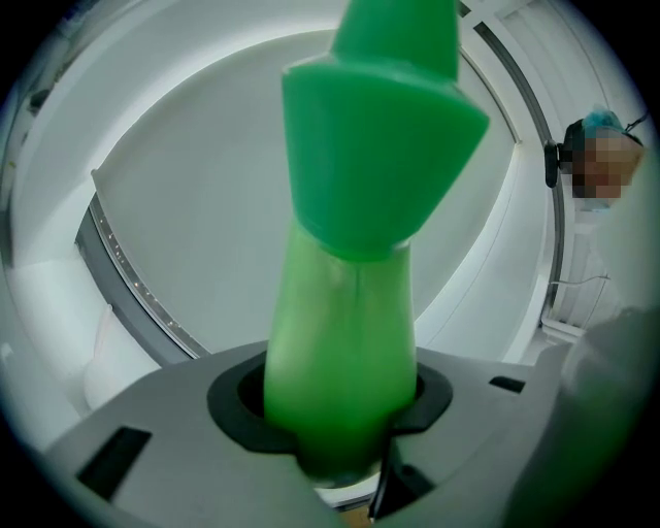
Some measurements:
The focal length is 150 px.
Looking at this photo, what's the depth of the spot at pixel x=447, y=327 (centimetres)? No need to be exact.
30 cm.
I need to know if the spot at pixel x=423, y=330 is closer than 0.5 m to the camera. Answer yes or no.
Yes.
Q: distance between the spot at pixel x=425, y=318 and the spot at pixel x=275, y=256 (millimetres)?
373 mm.
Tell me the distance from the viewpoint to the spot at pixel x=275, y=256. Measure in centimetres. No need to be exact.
26 cm.
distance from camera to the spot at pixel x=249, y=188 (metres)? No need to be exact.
0.23 m.
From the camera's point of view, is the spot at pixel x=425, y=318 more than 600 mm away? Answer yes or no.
No.
